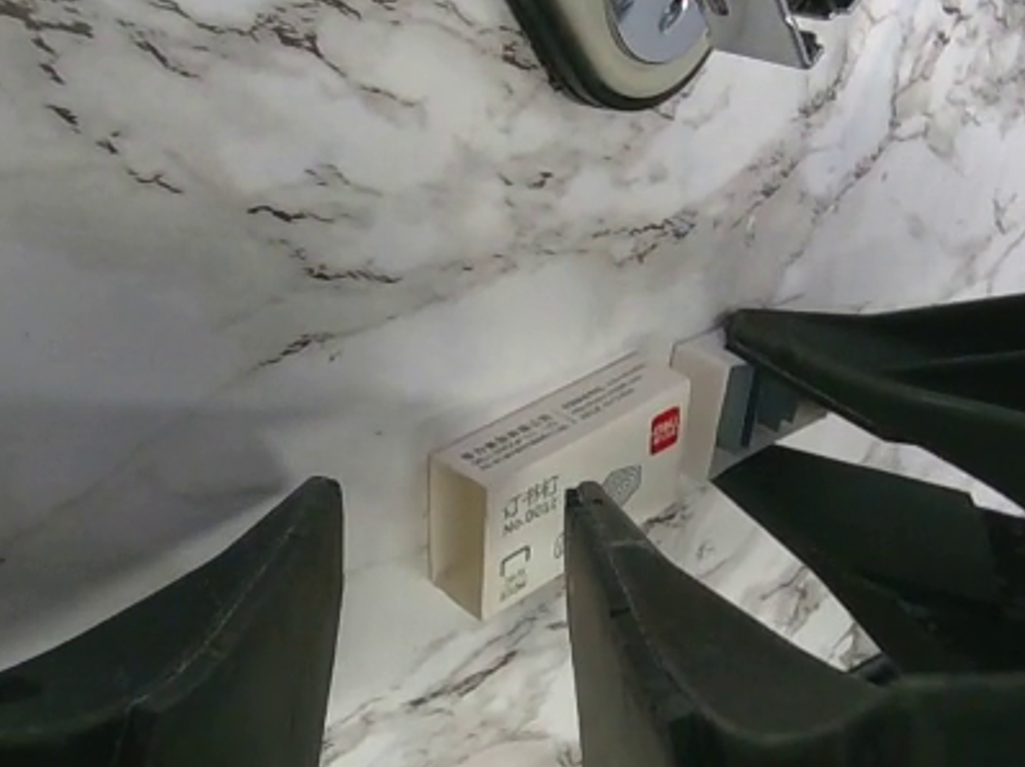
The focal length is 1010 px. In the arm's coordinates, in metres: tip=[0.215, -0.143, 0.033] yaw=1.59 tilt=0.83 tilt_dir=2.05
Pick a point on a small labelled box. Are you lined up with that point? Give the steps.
Small labelled box: at (611, 428)
Going straight down, the gripper lands at: (362, 442)
Offset right in the image ≈ 0.044 m
Offset up in the image ≈ -0.010 m
Image right, in the arm's axes = (cos(yaw), sin(yaw)) = (cos(1.59), sin(1.59)) = (-0.019, 1.000)
Image up, in the arm's axes = (-sin(yaw), cos(yaw)) = (-1.000, -0.019)
Move = offset right × image right + offset up × image up = 0.044 × (-0.019, 1.000) + (-0.010) × (-1.000, -0.019) = (0.009, 0.044) m
Target = tip + move = (0.215, -0.143) + (0.009, 0.044) = (0.224, -0.099) m
Distance to move = √(0.009² + 0.044²) = 0.045 m
Lined up (within 0.02 m)? 0.045 ≥ 0.02, so no
